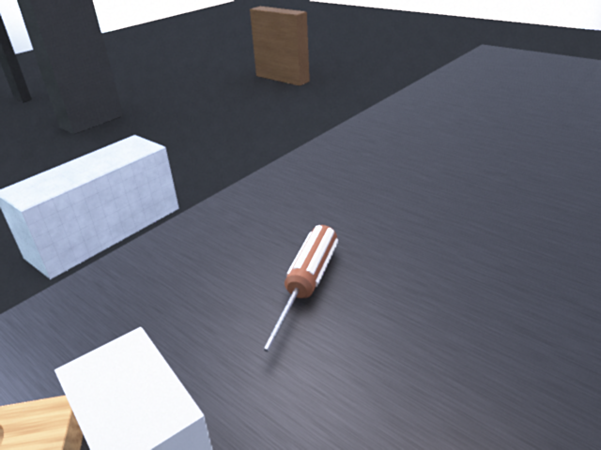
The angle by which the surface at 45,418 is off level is 0 degrees.
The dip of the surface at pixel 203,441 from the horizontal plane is 90 degrees.
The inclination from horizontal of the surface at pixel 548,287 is 0 degrees.
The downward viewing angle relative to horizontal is 34 degrees.
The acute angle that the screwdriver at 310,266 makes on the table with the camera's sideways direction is 71 degrees.
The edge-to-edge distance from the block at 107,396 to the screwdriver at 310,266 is 5.7 centimeters.
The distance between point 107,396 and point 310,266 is 15.6 centimeters.
